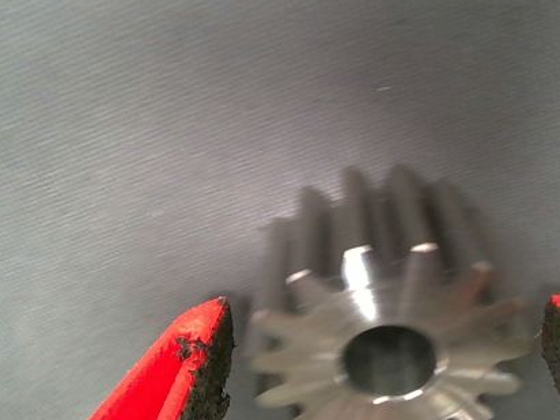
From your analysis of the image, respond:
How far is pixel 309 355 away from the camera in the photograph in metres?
0.082

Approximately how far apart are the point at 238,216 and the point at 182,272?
0.017 metres

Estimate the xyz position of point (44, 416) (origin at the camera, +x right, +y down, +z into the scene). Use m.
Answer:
(-0.053, 0.047, 0.126)

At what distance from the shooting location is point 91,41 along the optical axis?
8.1cm

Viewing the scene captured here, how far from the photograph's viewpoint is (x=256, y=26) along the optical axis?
78 millimetres

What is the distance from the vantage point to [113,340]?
11.2cm

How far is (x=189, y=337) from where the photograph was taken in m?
0.086

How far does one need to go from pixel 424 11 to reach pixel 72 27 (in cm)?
5.2

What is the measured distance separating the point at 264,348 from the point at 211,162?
3.2 cm

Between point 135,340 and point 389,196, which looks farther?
point 135,340

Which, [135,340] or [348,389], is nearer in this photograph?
[348,389]

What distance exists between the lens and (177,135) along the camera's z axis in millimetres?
87

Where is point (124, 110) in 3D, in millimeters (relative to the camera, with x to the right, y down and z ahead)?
(-24, -16, 86)

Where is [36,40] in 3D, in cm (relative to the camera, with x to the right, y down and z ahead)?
(-3.6, -2.5, 8.2)

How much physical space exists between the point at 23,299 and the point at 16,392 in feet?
0.091

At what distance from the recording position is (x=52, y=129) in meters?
0.089

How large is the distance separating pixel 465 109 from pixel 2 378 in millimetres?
110

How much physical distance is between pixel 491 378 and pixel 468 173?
3.4cm

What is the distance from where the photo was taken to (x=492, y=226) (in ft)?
0.300

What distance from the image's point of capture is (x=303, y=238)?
0.086m

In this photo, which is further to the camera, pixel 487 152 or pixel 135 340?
pixel 135 340
